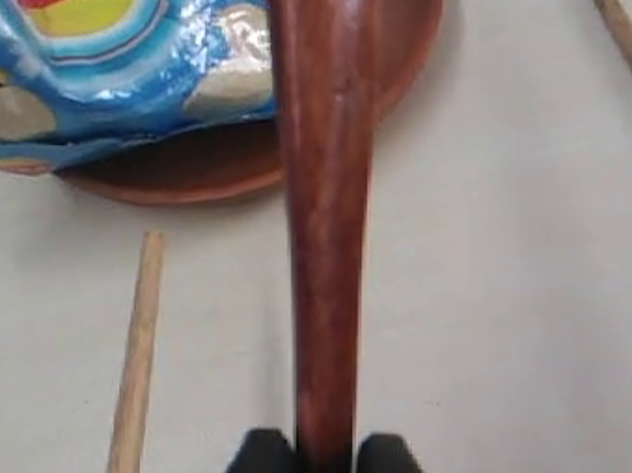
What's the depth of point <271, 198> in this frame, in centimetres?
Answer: about 27.5 cm
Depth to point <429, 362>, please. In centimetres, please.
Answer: about 24.1 cm
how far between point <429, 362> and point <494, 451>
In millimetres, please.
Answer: about 29 mm
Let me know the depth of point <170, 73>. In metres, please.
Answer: about 0.242 m
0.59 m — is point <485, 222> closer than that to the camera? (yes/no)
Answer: yes
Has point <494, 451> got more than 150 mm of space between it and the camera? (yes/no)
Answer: yes
